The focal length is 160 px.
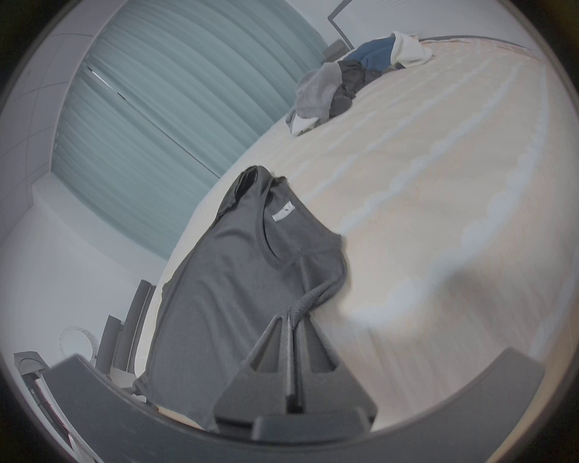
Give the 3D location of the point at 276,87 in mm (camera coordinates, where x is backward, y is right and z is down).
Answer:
(-1075, -110, -1278)

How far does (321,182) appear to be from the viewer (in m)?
0.196

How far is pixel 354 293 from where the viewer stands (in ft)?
0.324

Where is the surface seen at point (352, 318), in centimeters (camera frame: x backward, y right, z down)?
(-9.0, 4.1, 5.6)

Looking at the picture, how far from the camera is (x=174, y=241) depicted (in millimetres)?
1950

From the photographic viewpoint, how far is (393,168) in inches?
5.05

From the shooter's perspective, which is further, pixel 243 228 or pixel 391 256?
pixel 243 228

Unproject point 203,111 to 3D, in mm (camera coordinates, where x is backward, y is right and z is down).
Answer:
(-1076, -770, -1083)

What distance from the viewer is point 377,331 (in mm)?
76

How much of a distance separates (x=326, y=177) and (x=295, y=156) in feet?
0.490

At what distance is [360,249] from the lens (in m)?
0.114

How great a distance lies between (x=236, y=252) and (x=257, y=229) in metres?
0.049

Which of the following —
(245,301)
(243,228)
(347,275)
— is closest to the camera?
(347,275)

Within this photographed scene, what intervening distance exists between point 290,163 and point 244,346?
311mm

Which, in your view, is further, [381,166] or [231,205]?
[231,205]

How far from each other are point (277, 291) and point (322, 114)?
1.179 ft

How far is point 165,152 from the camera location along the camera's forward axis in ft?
4.016

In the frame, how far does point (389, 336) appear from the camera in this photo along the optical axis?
2.73 inches

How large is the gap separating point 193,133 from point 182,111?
0.810 feet

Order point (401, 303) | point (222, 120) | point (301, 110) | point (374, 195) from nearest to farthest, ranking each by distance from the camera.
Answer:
point (401, 303) < point (374, 195) < point (301, 110) < point (222, 120)

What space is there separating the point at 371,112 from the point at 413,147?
0.153 m

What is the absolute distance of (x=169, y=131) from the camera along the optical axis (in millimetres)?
1102
